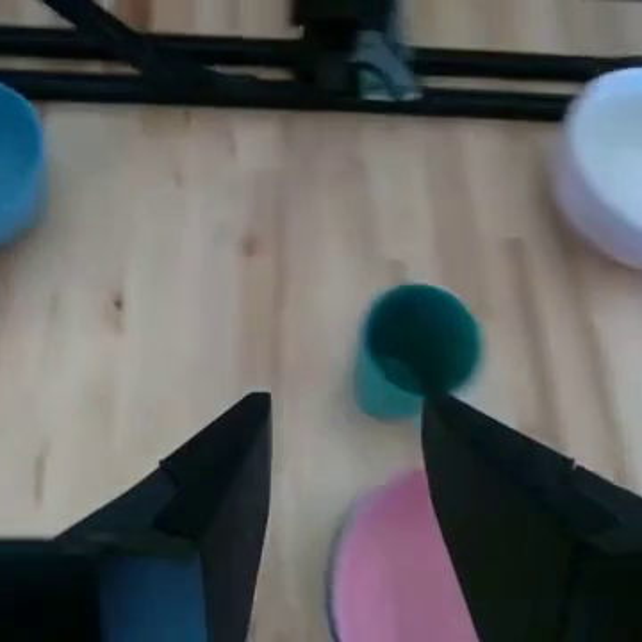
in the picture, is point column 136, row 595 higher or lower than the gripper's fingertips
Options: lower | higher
lower

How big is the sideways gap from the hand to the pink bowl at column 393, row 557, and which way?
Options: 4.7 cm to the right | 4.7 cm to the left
4.7 cm to the right

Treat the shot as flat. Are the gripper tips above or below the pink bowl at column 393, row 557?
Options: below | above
above

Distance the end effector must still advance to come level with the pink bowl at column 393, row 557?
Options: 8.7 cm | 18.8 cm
18.8 cm

